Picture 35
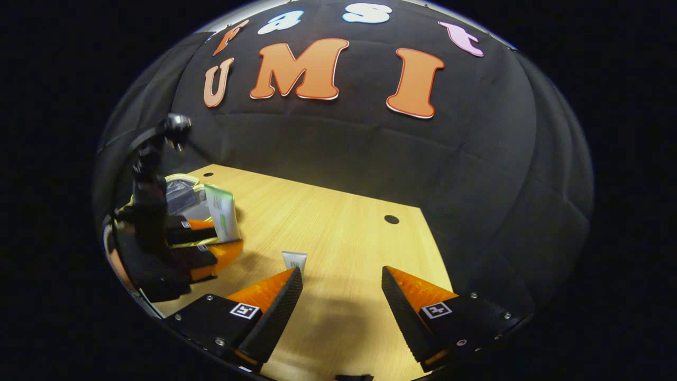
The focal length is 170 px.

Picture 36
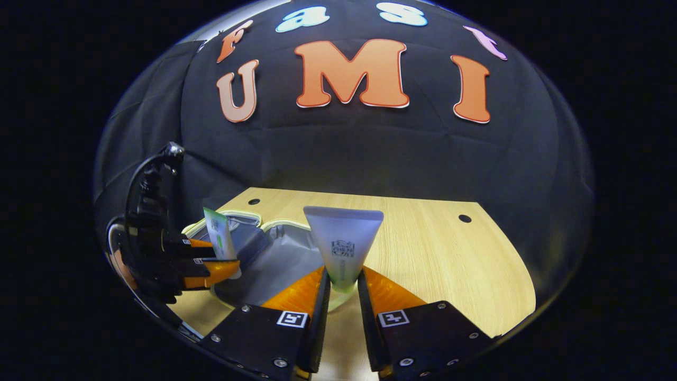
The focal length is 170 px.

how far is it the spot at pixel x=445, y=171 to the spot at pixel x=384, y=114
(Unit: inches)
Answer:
Close to 12.3 in.
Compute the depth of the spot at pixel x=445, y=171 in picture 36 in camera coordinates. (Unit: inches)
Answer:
The depth is 20.8 in.
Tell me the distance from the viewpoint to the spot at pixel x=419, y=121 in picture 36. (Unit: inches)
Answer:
About 17.6 in from the camera.
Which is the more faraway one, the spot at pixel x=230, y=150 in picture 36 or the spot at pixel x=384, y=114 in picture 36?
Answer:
The spot at pixel x=230, y=150 in picture 36 is deeper.
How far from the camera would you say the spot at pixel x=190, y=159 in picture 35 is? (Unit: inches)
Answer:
Its depth is about 24.2 in.
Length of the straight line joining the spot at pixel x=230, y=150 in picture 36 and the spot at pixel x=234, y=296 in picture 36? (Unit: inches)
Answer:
It comes to 26.0 in.
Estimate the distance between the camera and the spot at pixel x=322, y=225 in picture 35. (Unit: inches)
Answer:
17.7 in or so.
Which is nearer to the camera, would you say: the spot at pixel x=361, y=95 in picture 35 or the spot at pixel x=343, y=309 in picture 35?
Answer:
The spot at pixel x=343, y=309 in picture 35 is the nearer one.
